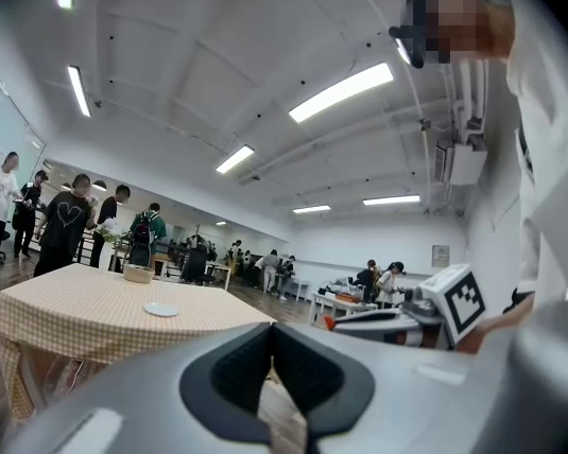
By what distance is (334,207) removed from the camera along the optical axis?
509.7 centimetres

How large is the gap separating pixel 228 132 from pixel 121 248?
3.091m

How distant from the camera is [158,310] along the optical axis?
504mm

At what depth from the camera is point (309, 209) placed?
4.449m

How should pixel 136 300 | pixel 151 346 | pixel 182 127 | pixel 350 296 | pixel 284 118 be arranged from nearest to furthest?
pixel 151 346
pixel 136 300
pixel 350 296
pixel 284 118
pixel 182 127

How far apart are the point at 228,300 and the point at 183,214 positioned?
595.4 centimetres

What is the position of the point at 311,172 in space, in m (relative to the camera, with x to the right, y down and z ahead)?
(0.684, -1.342, 3.876)

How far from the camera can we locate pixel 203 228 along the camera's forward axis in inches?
228.14

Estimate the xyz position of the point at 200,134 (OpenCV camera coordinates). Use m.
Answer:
(-1.882, -2.213, 3.190)

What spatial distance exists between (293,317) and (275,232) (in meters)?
3.274

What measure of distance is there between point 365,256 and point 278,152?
3639mm

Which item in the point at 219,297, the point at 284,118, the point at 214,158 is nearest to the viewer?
the point at 219,297

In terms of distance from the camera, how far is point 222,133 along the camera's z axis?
3154 mm

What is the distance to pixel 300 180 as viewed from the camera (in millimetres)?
4304

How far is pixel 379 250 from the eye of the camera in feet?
13.780

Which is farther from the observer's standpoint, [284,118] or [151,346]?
[284,118]

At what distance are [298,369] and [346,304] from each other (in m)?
2.110

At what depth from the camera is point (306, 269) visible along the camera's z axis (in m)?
5.477

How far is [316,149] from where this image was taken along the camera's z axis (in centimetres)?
316.5

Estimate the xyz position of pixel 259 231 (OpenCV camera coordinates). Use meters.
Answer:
(-0.829, 0.158, 5.415)

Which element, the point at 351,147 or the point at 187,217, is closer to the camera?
the point at 351,147

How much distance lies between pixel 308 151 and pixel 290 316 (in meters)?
3.537

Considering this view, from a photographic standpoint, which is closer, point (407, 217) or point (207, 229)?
point (407, 217)
